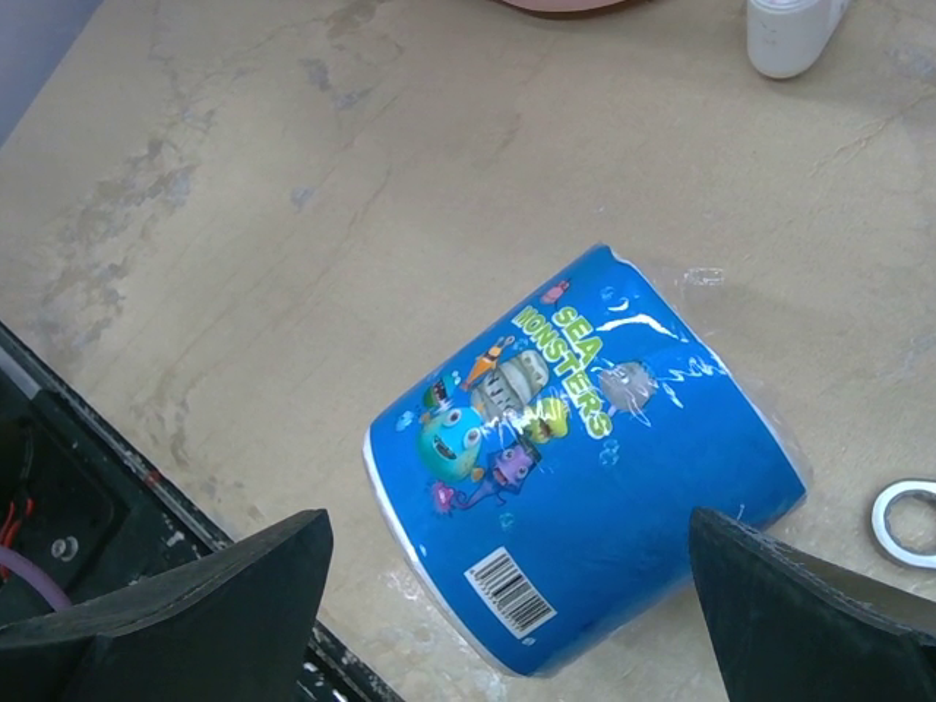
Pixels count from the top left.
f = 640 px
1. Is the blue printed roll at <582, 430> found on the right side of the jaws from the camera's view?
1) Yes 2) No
1) Yes
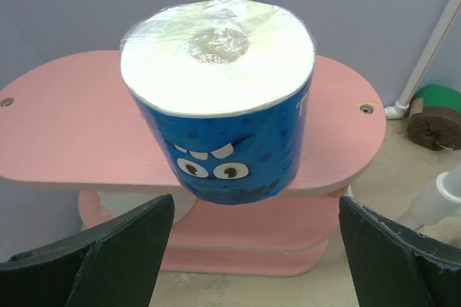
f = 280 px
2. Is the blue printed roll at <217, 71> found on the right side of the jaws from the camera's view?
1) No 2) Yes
1) No
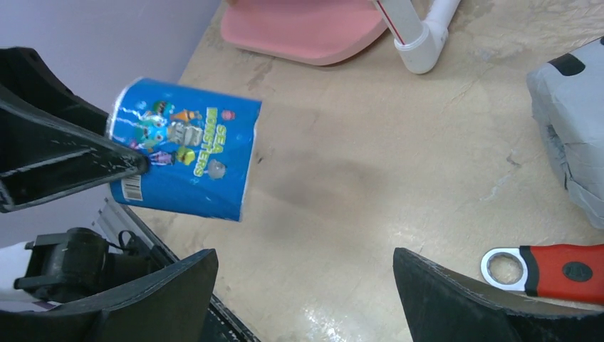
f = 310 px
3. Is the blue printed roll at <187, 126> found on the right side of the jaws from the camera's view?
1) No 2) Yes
1) No
